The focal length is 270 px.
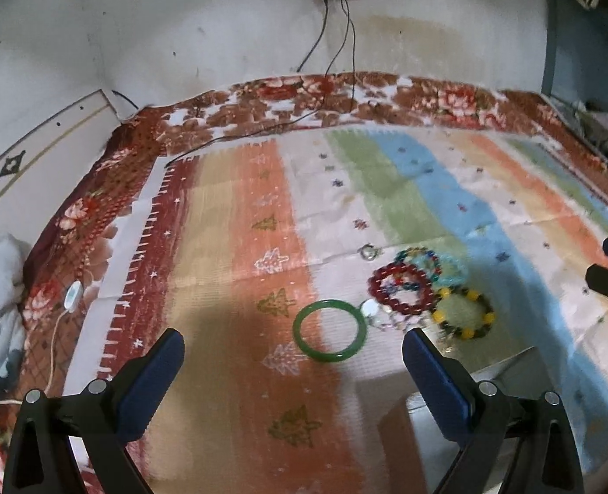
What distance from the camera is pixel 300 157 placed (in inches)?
21.36

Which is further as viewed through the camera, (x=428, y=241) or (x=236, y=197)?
(x=236, y=197)

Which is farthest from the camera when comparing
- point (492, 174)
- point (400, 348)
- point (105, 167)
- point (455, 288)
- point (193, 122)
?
point (193, 122)

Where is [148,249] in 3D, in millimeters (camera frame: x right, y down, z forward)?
(-245, 2, 374)

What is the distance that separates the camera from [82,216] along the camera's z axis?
0.443 metres

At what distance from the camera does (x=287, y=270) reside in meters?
0.328

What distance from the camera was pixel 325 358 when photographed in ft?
0.788

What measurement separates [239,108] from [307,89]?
0.269 m

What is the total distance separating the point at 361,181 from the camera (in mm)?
467

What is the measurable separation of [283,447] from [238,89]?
3.446ft

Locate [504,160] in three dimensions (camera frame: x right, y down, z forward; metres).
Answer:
(0.537, -0.235, 0.544)

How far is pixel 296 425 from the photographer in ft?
0.627

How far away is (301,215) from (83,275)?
374mm

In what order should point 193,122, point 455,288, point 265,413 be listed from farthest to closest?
point 193,122
point 455,288
point 265,413

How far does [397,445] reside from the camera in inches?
5.73

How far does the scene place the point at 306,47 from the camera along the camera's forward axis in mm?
815

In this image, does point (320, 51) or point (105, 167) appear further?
point (320, 51)

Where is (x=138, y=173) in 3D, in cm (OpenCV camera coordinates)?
(-41.1, -18.9, 56.1)

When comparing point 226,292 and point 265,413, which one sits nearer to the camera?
point 265,413

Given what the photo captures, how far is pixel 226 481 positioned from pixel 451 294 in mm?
309

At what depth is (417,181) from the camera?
462mm

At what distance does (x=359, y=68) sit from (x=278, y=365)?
3.531 ft

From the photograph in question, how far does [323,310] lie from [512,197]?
46.6cm
